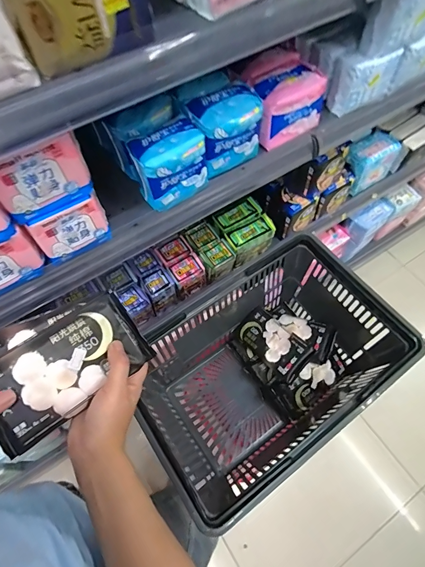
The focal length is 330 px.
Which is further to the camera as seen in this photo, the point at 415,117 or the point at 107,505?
the point at 415,117

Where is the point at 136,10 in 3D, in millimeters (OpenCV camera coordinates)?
(-70, -253, 305)

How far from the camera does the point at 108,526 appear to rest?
298mm

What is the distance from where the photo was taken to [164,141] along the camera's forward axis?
18.37 inches

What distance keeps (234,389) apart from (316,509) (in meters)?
0.603

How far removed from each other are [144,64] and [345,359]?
677 millimetres

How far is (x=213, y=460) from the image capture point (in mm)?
690

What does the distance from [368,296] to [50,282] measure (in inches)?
21.79

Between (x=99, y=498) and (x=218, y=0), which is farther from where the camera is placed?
(x=218, y=0)

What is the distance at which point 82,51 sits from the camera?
12.04 inches

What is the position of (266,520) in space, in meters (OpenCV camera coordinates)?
(0.169, 0.748, 1.041)

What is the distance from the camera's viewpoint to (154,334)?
59.5 centimetres

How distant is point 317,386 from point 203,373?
258 mm

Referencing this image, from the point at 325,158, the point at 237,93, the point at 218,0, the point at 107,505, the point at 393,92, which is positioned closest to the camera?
the point at 107,505

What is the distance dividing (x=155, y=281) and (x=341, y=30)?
59.4 centimetres

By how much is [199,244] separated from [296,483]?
2.868 feet

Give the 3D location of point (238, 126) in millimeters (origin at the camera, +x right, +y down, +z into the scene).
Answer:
(38, -236, 497)

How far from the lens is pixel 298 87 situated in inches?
20.77

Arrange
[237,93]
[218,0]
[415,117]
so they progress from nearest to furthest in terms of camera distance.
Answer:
[218,0] → [237,93] → [415,117]

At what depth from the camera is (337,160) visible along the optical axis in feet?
2.452

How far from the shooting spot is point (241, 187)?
0.583m

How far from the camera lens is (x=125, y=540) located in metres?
0.293

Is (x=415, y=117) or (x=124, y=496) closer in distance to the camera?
(x=124, y=496)
